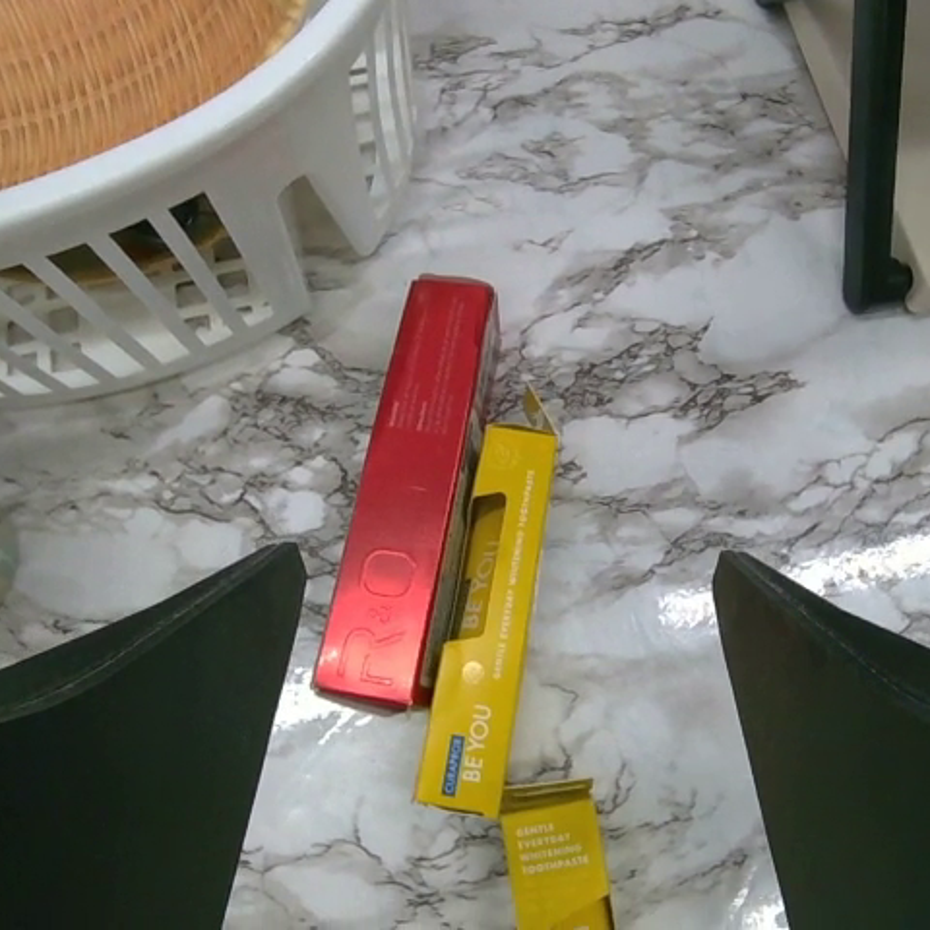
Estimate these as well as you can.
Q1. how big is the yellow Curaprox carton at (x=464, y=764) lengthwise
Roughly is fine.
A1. 18 cm

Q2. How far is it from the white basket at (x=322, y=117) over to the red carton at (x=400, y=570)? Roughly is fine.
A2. 18 cm

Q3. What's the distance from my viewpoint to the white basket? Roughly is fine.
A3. 28 cm

